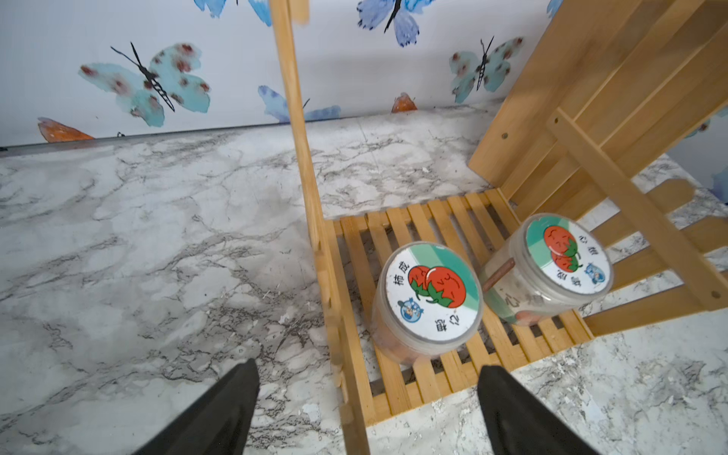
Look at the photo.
The teal-and-white red-fruit lid @ 433,294: how far in front of the fingers, along the direction the hand points?
[A] 0.095 metres [B] 0.197 metres
Answer: A
How far sideways must you move the gripper to be aligned with the teal-and-white red-fruit lid @ 433,294?
[A] left 0.052 metres [B] right 0.052 metres
Answer: B
